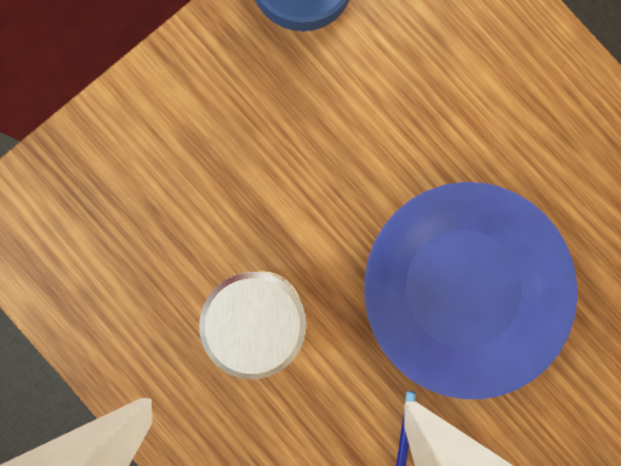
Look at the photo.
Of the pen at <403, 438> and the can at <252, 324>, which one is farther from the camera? The pen
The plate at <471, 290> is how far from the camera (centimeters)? 45.1 centimeters
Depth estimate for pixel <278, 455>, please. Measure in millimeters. 439 millimeters
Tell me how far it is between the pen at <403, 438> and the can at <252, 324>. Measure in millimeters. 194 millimeters
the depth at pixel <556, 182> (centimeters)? 46.5 centimeters
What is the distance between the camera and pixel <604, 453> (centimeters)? 45.1 centimeters
